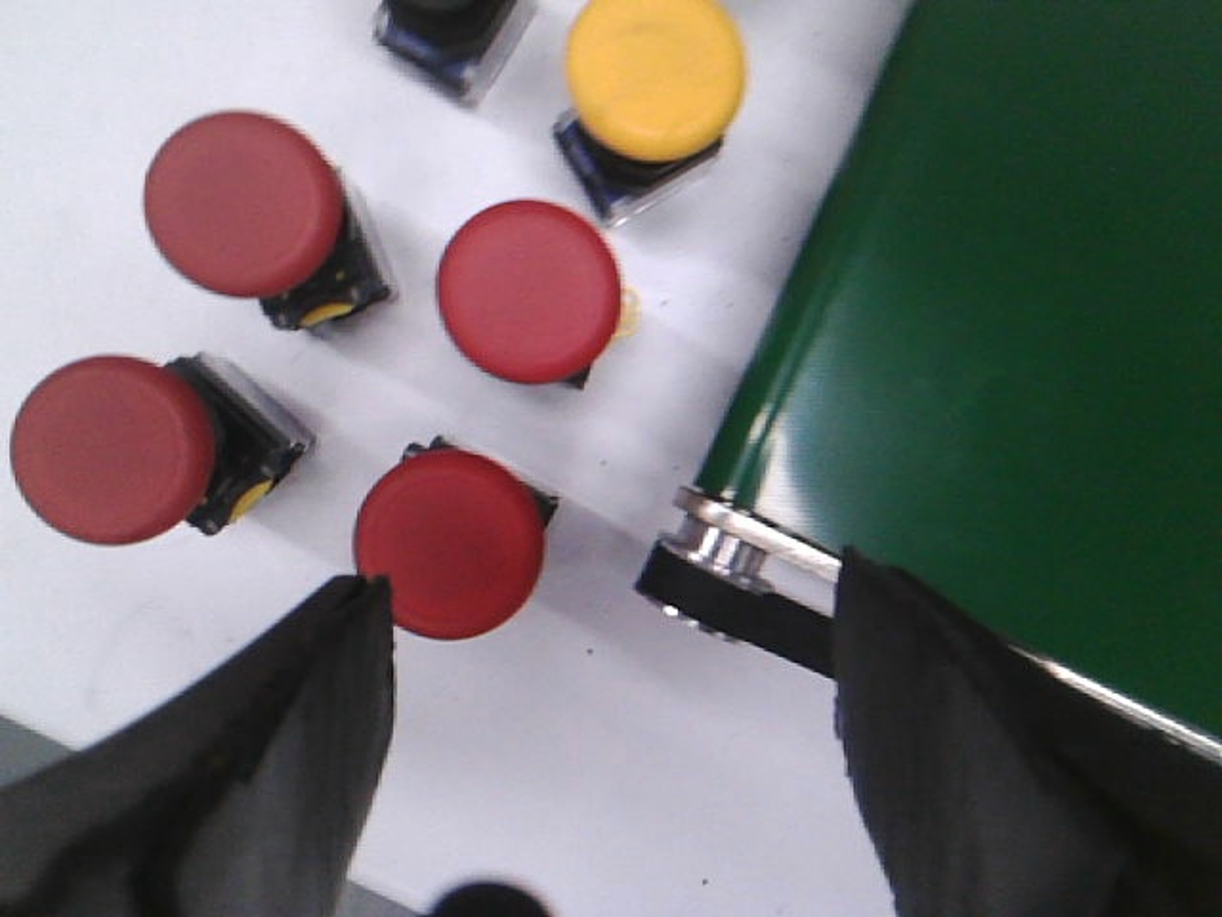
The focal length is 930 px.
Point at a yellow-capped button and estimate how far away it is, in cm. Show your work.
Position in the image: (655, 67)
Edges: (568, 81), (743, 81)
Apparent size = 743 - 568 = 175 px
Actual size ≈ 3.7 cm
Depth = focal length * actual size / apparent size = 930 * 3.7 / 175 = 19.7 cm
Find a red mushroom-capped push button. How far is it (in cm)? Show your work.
Position in the image: (447, 526)
Edges: (399, 466), (507, 619)
Apparent size = sqrt((507 - 399)^2 + (619 - 466)^2) = 187 px
Actual size ≈ 3.8 cm
Depth = focal length * actual size / apparent size = 930 * 3.8 / 187 = 18.9 cm
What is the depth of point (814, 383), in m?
0.20
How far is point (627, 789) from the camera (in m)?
0.26
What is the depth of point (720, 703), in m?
0.27
